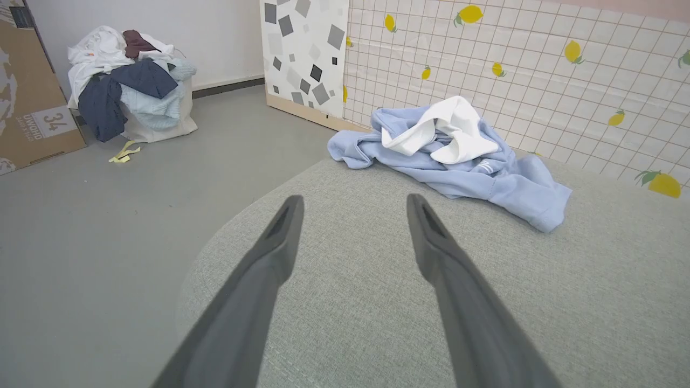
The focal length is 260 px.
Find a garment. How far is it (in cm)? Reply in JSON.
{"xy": [99, 104], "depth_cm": 94.5}
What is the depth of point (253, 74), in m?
1.819
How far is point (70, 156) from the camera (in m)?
1.073
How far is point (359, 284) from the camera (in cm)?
22.9
